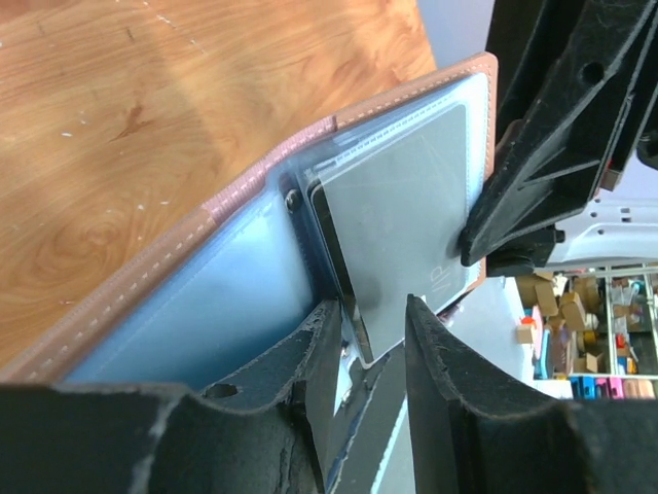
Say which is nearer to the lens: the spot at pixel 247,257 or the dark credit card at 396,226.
The spot at pixel 247,257.
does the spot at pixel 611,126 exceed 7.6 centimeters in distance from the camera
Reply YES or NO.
YES.
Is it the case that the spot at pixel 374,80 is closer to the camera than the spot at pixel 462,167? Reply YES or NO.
NO.
